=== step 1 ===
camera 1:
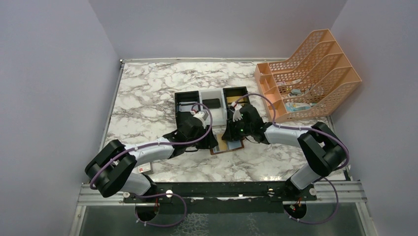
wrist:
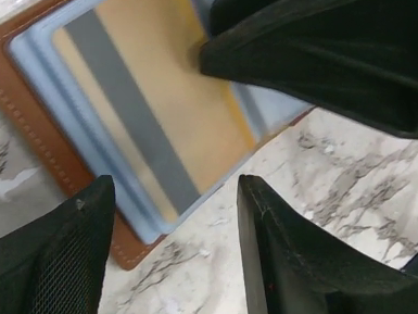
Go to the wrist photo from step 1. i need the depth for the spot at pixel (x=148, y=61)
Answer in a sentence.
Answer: From the lens, the spot at pixel (x=148, y=61) is about 172 mm away.
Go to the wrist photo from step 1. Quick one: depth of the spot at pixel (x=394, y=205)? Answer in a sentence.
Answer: The photo places the spot at pixel (x=394, y=205) at a depth of 303 mm.
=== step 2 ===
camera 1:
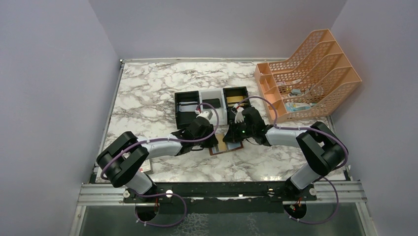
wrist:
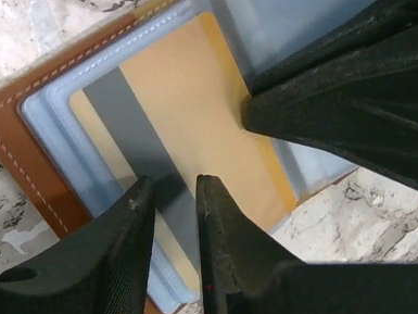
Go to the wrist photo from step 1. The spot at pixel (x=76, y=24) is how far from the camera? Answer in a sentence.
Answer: The camera depth at the spot at pixel (x=76, y=24) is 155 mm.
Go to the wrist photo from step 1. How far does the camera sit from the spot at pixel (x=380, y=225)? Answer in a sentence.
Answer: The camera depth at the spot at pixel (x=380, y=225) is 297 mm.
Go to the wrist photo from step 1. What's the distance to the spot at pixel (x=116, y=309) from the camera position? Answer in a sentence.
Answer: The z-distance from the camera to the spot at pixel (x=116, y=309) is 198 mm.
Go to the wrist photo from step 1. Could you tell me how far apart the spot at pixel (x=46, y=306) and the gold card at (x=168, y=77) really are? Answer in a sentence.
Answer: The distance from the spot at pixel (x=46, y=306) to the gold card at (x=168, y=77) is 114 mm.
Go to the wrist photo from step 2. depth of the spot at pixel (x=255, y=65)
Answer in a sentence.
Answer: Along the camera's viewing axis, the spot at pixel (x=255, y=65) is 163 mm out.
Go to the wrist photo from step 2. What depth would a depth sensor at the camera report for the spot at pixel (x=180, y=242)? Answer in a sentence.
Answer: Along the camera's viewing axis, the spot at pixel (x=180, y=242) is 168 mm out.
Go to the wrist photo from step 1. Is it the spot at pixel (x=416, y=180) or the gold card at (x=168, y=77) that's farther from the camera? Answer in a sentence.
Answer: Checking the spot at pixel (x=416, y=180) against the gold card at (x=168, y=77), the farther from the camera turns out to be the spot at pixel (x=416, y=180).
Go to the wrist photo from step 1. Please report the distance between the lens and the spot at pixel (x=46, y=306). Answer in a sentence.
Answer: From where the picture was taken, the spot at pixel (x=46, y=306) is about 78 mm away.
